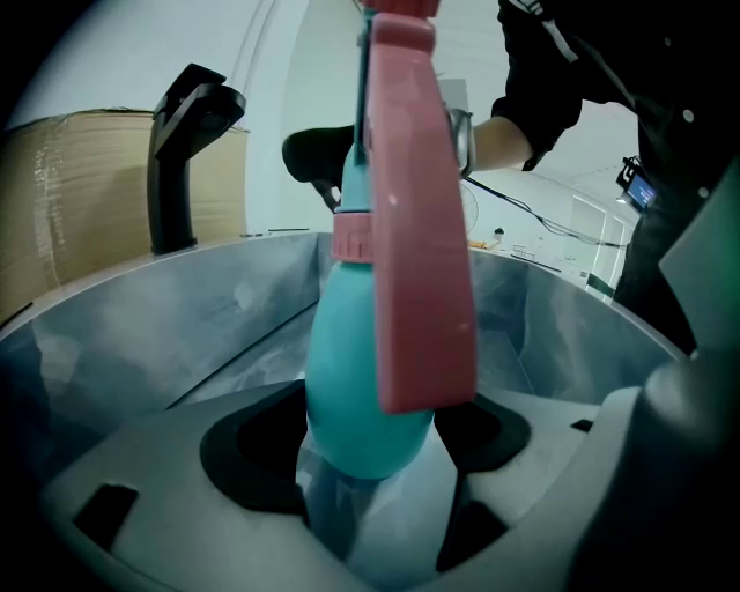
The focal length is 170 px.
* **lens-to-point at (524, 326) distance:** 7.8 in
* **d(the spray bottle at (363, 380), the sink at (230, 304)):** 7.5 in
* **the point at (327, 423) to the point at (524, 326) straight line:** 10.7 in
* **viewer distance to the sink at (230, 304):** 6.5 in
